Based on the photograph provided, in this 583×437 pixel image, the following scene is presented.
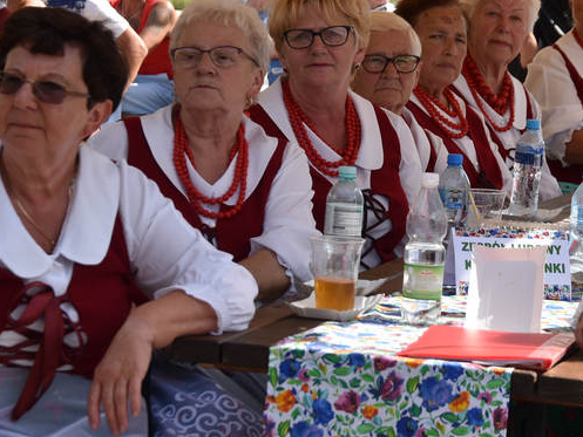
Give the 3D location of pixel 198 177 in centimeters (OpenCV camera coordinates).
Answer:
(-23, -10, 356)

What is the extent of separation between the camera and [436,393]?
2.64 m

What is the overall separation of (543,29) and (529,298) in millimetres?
4805

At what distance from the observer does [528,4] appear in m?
5.41

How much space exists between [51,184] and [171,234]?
11.3 inches

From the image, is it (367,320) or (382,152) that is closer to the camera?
(367,320)

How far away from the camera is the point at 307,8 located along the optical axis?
13.7 ft

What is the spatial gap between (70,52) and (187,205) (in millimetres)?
622

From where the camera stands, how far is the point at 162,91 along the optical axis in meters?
8.13

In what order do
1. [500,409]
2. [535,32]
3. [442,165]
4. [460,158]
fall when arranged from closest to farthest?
1. [500,409]
2. [460,158]
3. [442,165]
4. [535,32]

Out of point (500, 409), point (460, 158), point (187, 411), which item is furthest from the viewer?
point (460, 158)

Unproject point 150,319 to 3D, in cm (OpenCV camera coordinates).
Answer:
(-29, 21, 291)

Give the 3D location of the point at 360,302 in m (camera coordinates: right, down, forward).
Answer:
(0.16, 0.19, 3.15)

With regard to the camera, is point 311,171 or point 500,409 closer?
point 500,409

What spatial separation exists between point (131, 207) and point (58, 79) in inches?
12.5

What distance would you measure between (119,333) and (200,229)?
67 cm

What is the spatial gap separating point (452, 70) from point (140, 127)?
1.79m

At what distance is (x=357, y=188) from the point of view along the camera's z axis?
146 inches

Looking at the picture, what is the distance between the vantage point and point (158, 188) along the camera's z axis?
3.41 metres

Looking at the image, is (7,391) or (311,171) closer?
(7,391)

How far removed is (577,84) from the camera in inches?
236

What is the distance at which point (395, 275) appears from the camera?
3.60m

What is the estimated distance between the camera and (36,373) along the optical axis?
2.88 m
